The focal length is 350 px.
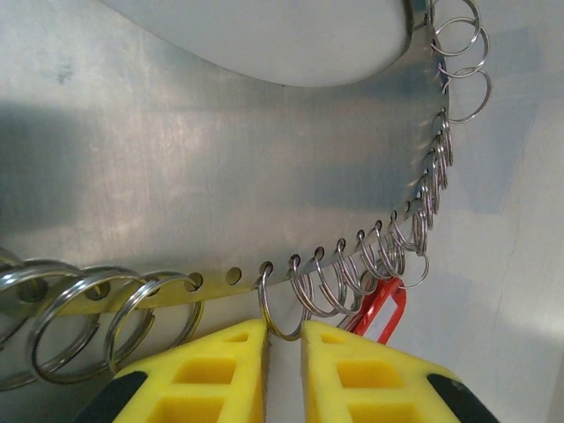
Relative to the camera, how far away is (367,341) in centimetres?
7.7

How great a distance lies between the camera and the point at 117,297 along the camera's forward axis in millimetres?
65

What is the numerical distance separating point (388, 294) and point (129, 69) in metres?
0.11

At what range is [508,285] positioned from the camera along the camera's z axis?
0.783ft

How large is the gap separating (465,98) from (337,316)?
0.12 metres

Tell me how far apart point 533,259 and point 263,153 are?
0.28 metres

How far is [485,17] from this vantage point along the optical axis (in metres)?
0.16

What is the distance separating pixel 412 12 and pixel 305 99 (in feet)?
0.20

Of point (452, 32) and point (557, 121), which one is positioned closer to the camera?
point (452, 32)

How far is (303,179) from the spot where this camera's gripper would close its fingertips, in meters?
0.04

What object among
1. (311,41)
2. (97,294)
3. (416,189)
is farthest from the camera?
(416,189)

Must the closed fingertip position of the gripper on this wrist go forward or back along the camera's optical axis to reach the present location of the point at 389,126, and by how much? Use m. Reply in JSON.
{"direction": "forward", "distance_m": 0.026}

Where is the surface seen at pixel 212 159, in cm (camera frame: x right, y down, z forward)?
(-1.5, -1.2, 7.7)

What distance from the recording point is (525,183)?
9.29 inches

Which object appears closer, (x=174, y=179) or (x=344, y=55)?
(x=174, y=179)

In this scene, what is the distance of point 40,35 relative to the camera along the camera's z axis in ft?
0.18

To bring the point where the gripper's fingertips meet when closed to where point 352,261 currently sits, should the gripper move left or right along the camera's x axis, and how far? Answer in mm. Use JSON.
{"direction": "right", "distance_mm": 23}

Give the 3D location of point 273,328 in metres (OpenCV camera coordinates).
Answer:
(-0.002, 0.030, 0.089)

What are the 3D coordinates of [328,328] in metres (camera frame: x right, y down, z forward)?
(0.011, 0.028, 0.083)

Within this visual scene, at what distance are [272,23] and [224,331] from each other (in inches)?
2.98

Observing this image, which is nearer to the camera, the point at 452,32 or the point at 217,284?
the point at 217,284

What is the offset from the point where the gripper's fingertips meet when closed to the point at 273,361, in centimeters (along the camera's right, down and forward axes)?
(-0.3, 1.0, 0.6)

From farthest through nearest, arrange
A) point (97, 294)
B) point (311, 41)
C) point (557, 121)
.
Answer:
point (557, 121)
point (311, 41)
point (97, 294)

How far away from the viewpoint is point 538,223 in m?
0.27

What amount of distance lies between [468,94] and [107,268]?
0.550 ft

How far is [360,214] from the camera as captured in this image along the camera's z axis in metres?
0.12

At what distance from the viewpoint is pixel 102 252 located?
0.211 feet
